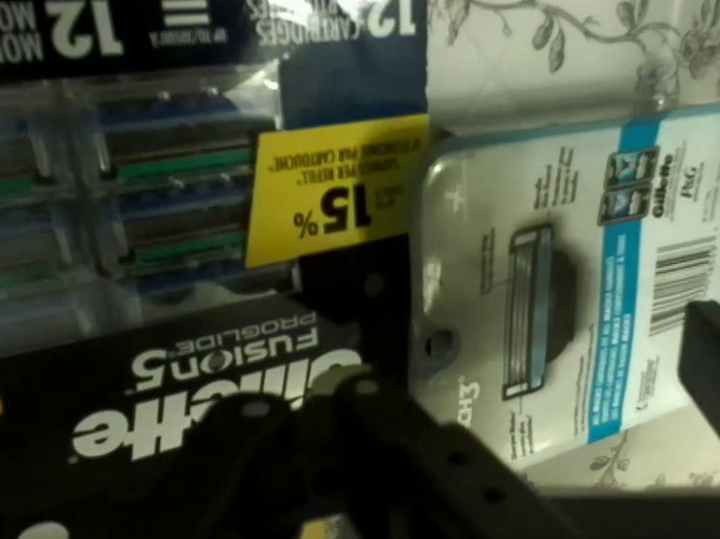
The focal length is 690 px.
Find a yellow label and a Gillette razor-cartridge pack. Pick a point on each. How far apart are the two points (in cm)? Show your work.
Yellow label: pixel (337, 167), depth ≈ 15.6 cm
Gillette razor-cartridge pack: pixel (579, 222), depth ≈ 16.5 cm
Difference across the image ≈ 5.8 cm
Depth difference = 16.5 - 15.6 = 0.9 cm
Total distance = √(difference across the image² + depth difference²) = √(5.8² + 0.9²) = 5.9 cm
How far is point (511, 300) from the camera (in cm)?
16.2
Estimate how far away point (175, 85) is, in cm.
13.4
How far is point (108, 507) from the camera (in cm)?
16.1
